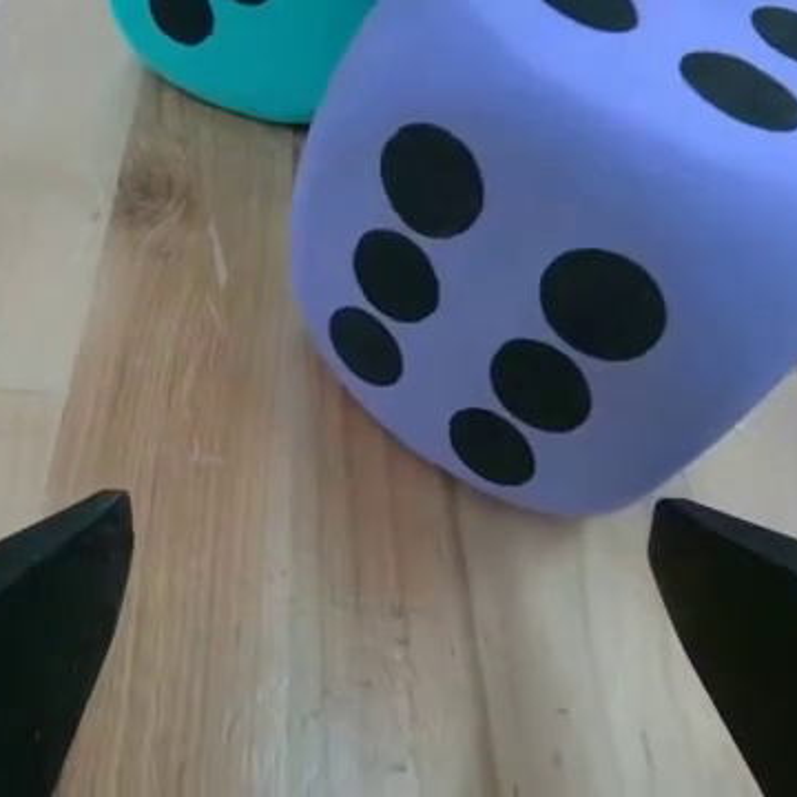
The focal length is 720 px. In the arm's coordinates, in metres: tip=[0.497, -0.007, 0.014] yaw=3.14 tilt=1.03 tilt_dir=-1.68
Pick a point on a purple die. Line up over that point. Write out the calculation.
Purple die: pixel (618, 222)
Where the gripper would land: (361, 588)
Offset right in the image ~ 0.017 m
Offset up in the image ~ 0.019 m
Image right, in the arm's axes = (cos(yaw), sin(yaw)) = (cos(3.14), sin(3.14)) = (-1.000, 0.002)
Image up, in the arm's axes = (-sin(yaw), cos(yaw)) = (-0.002, -1.000)
Move = offset right * image right + offset up * image up = 0.017 * (-1.000, 0.002) + 0.019 * (-0.002, -1.000) = (-0.017, -0.019) m
Target = tip + move = (0.497, -0.007) + (-0.017, -0.019) = (0.480, -0.026) m
Distance to move = sqrt((-0.017)**2 + (-0.019)**2) = 0.025 m
Lined up before the move (within 0.02 m)? 0.025 >= 0.02, so no
